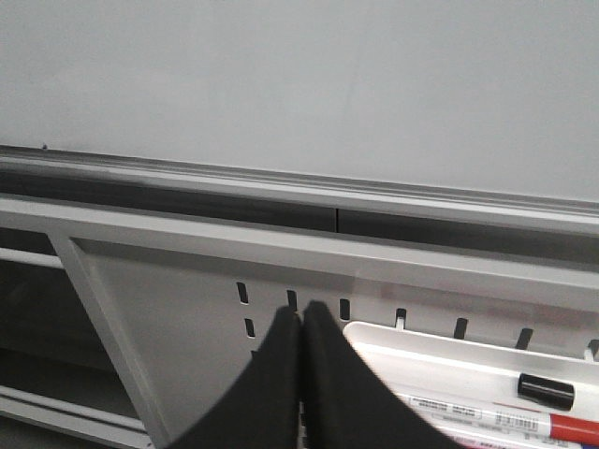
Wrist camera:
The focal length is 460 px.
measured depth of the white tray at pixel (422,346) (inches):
12.9
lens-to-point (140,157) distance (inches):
11.1
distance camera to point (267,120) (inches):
9.6
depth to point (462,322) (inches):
12.4
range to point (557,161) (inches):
8.6
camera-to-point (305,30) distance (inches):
8.3
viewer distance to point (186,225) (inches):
12.3
